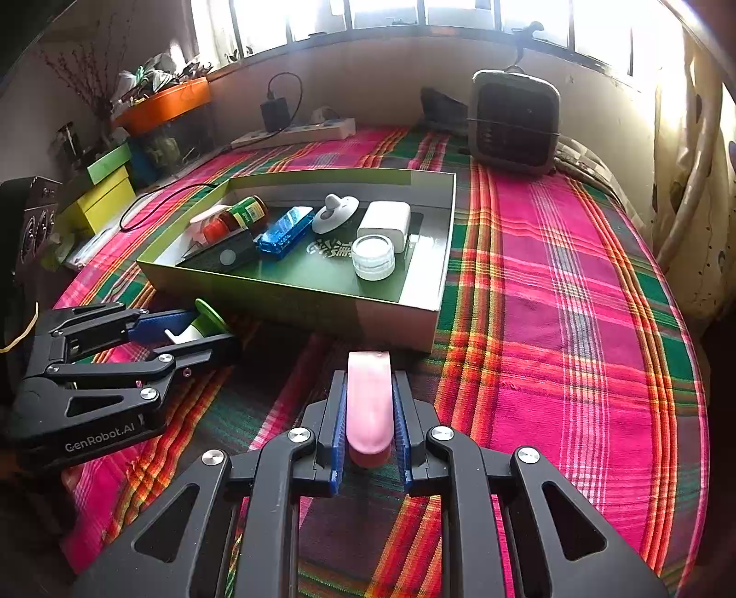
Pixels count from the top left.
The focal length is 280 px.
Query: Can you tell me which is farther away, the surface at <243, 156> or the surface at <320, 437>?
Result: The surface at <243, 156>
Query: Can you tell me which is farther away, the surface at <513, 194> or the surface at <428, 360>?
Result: The surface at <513, 194>
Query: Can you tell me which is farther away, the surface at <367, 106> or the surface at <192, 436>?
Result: The surface at <367, 106>
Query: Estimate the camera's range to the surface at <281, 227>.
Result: 20.9 cm
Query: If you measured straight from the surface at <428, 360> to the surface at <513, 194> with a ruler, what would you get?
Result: 22.3 cm
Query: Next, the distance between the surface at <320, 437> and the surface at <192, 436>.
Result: 9.8 cm
